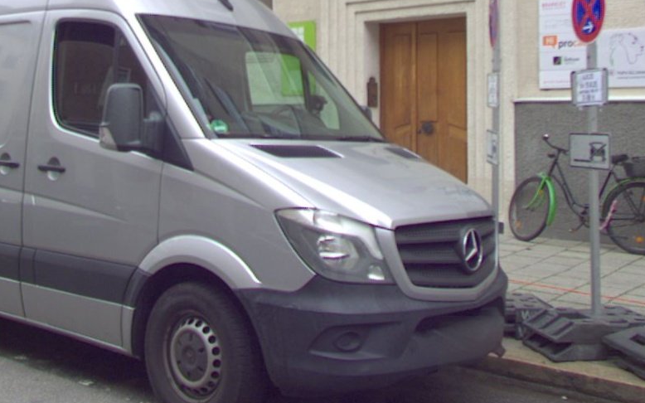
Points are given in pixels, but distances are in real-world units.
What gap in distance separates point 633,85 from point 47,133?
260 inches

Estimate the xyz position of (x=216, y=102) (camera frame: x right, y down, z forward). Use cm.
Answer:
(-54, -48, 410)

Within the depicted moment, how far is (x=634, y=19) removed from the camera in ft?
29.5

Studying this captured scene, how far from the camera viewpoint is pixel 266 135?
160 inches

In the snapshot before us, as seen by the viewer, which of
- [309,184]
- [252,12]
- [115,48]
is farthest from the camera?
[252,12]

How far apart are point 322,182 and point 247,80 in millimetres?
2603

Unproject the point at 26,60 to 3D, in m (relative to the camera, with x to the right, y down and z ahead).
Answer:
(-1.80, -0.82, 4.79)

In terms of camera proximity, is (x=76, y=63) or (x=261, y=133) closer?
(x=261, y=133)

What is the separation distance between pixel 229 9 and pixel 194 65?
31.8 inches

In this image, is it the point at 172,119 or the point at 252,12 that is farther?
the point at 252,12

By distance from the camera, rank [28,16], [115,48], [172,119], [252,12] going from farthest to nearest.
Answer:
[252,12]
[28,16]
[115,48]
[172,119]

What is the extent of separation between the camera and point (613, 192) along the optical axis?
8.98 m

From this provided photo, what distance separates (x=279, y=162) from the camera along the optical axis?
3890 millimetres

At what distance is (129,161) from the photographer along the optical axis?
4.20 m

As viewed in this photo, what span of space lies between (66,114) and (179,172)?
871 mm

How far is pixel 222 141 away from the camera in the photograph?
3.93 metres

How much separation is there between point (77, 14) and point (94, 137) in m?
0.78

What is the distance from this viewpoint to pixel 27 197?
4598 millimetres

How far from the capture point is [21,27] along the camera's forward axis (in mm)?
4836

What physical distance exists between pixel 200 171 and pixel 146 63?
691mm

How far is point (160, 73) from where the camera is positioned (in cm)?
415

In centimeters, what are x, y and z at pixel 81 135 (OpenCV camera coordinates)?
(-134, -35, 445)
